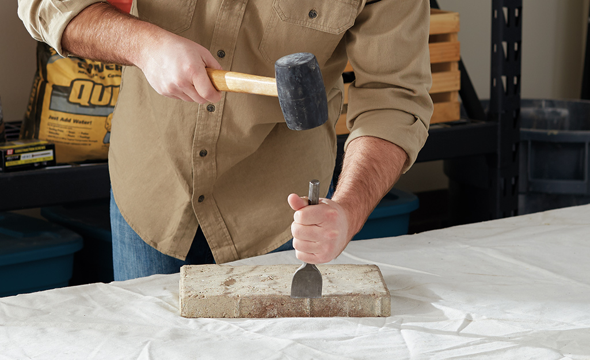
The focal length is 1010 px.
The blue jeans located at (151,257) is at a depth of 176.0cm.
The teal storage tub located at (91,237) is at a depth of 224.8cm.
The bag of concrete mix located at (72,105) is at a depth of 215.3cm.
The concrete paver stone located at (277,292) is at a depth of 151.0cm.
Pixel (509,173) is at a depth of 251.8cm.
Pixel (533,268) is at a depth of 163.5cm.
